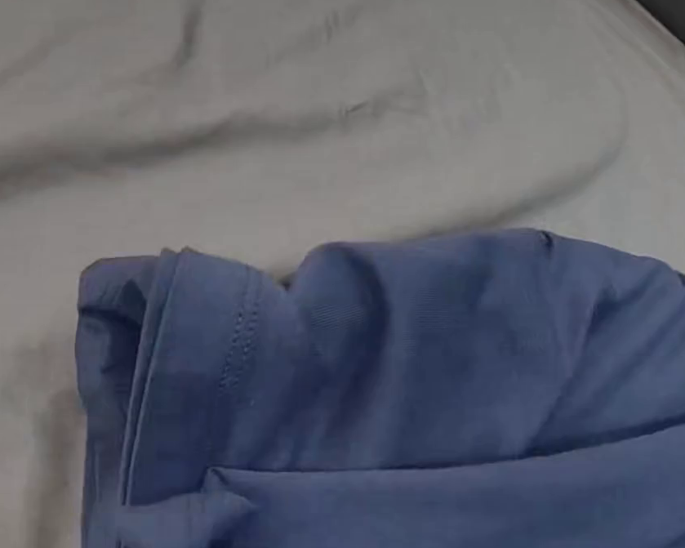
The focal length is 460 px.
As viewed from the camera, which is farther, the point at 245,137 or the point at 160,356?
the point at 245,137

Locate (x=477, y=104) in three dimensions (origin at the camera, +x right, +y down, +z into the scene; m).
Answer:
(0.089, -0.105, 0.281)

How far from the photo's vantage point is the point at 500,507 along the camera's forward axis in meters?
0.152

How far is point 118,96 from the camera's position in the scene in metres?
0.201

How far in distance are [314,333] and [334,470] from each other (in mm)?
43

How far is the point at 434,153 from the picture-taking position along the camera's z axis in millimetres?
234

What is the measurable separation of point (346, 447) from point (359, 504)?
19mm

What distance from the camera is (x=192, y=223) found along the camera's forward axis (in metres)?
0.167

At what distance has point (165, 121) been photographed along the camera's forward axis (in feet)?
0.645

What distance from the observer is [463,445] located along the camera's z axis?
0.159m

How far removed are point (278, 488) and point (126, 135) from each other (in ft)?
0.522

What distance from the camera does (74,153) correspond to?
0.172 m

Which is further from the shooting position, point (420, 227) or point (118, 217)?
point (420, 227)

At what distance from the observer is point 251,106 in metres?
0.217

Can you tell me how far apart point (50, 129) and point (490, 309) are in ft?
0.661

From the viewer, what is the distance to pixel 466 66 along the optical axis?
1.024ft

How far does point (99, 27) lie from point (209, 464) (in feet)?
0.874

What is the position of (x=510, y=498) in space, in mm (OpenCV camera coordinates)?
(67, 77, 155)

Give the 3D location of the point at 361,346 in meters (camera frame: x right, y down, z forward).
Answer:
(0.006, 0.023, 0.149)

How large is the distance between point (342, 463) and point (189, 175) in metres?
0.125

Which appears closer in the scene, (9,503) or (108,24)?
(9,503)

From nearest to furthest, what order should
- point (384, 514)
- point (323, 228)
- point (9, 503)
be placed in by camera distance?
1. point (9, 503)
2. point (384, 514)
3. point (323, 228)

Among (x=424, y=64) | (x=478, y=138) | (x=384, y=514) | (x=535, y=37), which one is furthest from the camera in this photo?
(x=535, y=37)
